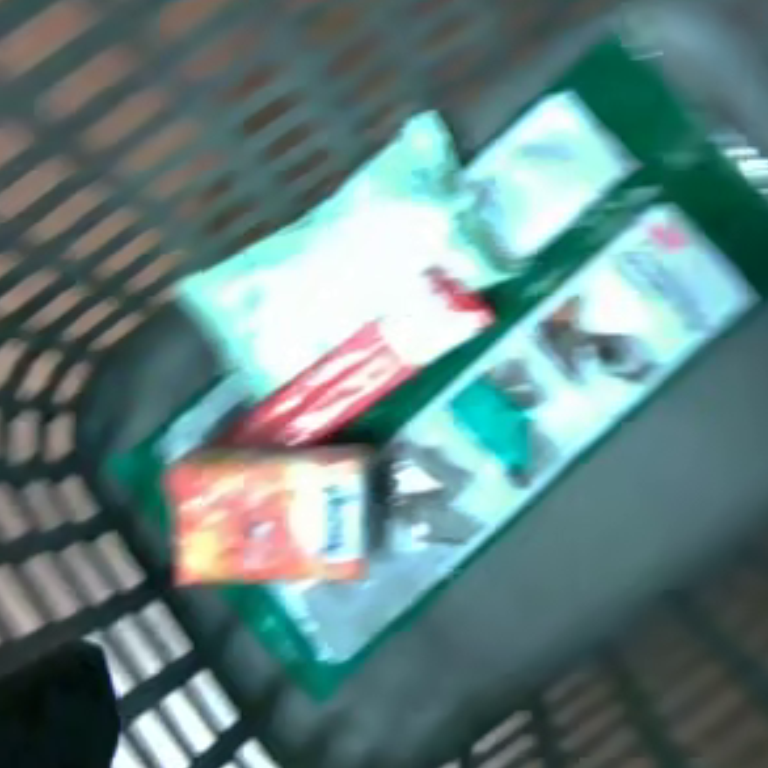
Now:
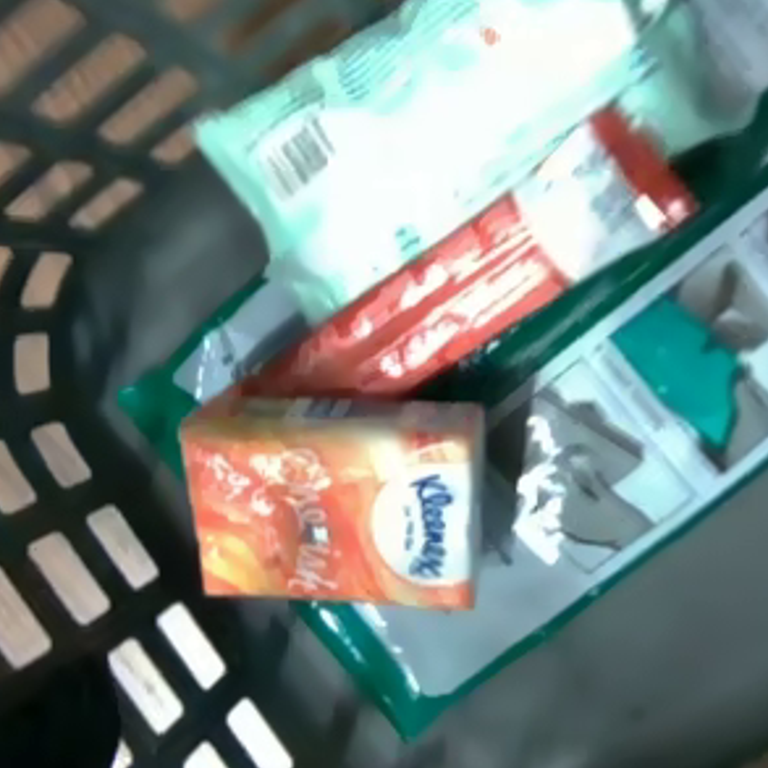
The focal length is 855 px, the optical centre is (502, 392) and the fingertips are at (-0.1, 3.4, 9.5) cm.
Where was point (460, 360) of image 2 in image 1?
[352, 420]
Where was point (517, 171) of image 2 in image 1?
[382, 303]
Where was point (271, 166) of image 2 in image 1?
[227, 305]
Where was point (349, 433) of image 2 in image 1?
[283, 459]
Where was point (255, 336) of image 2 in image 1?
[211, 417]
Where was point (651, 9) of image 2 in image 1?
[460, 211]
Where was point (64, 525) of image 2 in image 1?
[80, 541]
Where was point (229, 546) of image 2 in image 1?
[198, 543]
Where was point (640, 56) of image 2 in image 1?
[454, 237]
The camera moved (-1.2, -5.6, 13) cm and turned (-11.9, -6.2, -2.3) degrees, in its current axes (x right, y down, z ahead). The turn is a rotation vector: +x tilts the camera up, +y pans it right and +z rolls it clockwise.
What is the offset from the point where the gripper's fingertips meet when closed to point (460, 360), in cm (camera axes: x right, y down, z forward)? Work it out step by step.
Same point in image 1: (352, 420)
Lens distortion: small
Corrected for the turn = (352, 420) rotated by (11.9, 6.2, 2.3) degrees = (447, 237)
Disparity in y = 237 - 360 = -123 px
Pixels from centre = 237 - 392 = -155 px
Depth = (focal length * move down - pixels from centre * move ahead) / disparity = (855 * (-5.6) - (-155) * 13) / (-123) = (-4788 - (-2015)) / (-123) = -2773 / (-123) = 22.5 cm
Right of the camera = (x - centre x) * depth / focal length = (460 - 502) * 22.5 / 855 = -1.1 cm
Down from the camera = (y - centre y) * depth / focal length = (360 - 392) * 22.5 / 855 = -0.8 cm
Offset = (right, down, depth) - fingertips = (-1.1, -0.8, 22.5) - (-0.1, 3.4, 9.5) = (-1.0, -4.2, 13.0) cm
Would closing now pinch that exact spot? no
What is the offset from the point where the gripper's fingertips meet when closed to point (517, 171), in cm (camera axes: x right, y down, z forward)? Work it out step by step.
Same point in image 1: (382, 303)
Lens distortion: small
Corrected for the turn = (382, 303) rotated by (11.9, 6.2, 2.3) degrees = (480, 115)
Disparity in y = 115 - 171 = -56 px
Pixels from centre = 115 - 392 = -277 px
Depth = (focal length * move down - pixels from centre * move ahead) / disparity = (855 * (-5.6) - (-277) * 13) / (-56) = (-4788 - (-3601)) / (-56) = -1187 / (-56) = 21.2 cm
Right of the camera = (x - centre x) * depth / focal length = (517 - 502) * 21.2 / 855 = 0.4 cm
Down from the camera = (y - centre y) * depth / focal length = (171 - 392) * 21.2 / 855 = -5.5 cm
Offset = (right, down, depth) - fingertips = (0.4, -5.5, 21.2) - (-0.1, 3.4, 9.5) = (0.5, -8.9, 11.7) cm
Would closing now pinch that exact spot? no
